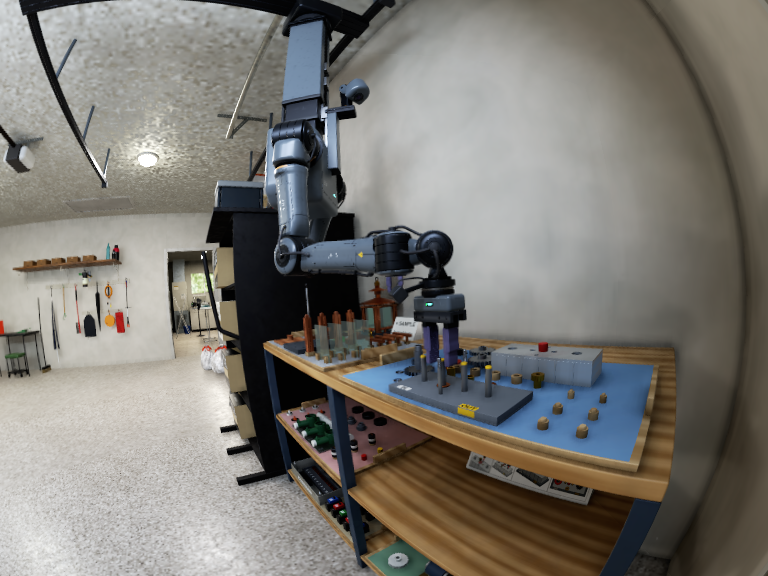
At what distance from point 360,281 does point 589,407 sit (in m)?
1.55

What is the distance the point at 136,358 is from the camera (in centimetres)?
412.6

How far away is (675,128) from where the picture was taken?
46.5 cm

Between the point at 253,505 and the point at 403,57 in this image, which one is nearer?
the point at 253,505

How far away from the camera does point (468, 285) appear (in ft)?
3.86

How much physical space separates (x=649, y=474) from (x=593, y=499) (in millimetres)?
554

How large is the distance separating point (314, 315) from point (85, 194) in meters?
4.59

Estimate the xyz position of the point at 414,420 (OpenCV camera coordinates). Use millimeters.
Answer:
(55, 238, 497)

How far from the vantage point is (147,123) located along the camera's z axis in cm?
192.7

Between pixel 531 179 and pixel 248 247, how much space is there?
1.34m

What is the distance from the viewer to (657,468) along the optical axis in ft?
0.62

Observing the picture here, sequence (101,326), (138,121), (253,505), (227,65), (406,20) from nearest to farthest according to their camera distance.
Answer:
(253,505) < (406,20) < (227,65) < (138,121) < (101,326)

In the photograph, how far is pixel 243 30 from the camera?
1.29 m

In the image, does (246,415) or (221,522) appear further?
(246,415)

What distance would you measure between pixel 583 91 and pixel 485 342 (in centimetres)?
97.3

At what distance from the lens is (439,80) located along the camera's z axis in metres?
1.18

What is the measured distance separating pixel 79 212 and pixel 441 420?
6.37m

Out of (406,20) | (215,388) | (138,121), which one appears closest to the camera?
(406,20)

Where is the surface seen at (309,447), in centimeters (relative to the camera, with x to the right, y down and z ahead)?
(-29.0, 62.1, 102.0)

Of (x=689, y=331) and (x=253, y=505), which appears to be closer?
(x=689, y=331)

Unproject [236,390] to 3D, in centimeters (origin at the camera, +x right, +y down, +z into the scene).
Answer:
(-100.2, 69.6, 176.9)

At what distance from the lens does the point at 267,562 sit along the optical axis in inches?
29.69

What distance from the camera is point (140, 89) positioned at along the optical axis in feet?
4.77
